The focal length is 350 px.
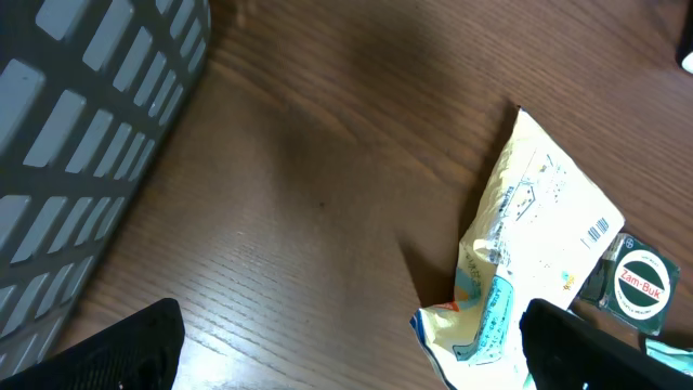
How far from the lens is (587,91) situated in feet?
1.03

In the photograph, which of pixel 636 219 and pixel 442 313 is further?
pixel 636 219

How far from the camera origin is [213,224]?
0.833 ft

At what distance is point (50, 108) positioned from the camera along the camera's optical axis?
4.23 inches

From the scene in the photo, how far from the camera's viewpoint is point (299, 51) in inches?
10.71

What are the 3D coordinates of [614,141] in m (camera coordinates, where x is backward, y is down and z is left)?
(-0.317, -0.049, -0.242)

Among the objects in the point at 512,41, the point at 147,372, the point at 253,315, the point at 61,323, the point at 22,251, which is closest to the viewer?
the point at 147,372

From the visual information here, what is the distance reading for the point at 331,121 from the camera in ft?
0.90

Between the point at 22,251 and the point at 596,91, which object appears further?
the point at 596,91

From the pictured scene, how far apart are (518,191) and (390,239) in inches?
3.88

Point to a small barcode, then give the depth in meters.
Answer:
(598, 230), 0.264 meters

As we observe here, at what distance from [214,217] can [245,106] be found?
8.5 centimetres

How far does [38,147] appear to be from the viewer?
110mm

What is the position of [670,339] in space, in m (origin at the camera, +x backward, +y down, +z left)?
(-0.315, 0.130, -0.290)

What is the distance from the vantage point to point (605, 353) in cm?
6.4

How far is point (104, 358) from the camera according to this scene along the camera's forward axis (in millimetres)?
68

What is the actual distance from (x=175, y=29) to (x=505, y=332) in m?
0.24

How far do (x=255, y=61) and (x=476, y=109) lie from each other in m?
0.18
